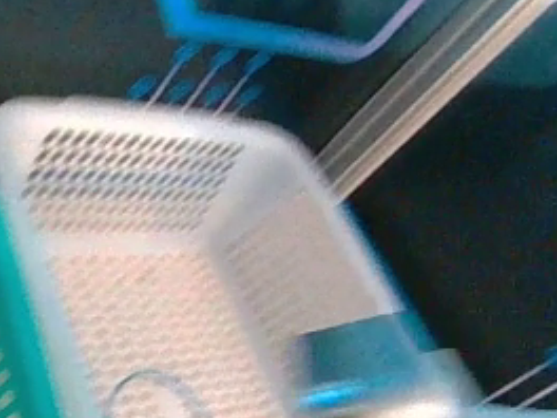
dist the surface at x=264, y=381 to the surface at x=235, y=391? 3.1 cm
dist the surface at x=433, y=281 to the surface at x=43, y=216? 39.4 cm
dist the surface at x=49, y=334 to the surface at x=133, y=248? 21.7 cm
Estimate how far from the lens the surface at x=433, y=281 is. 78.0 cm
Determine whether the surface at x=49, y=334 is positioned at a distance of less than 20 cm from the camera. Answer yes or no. No
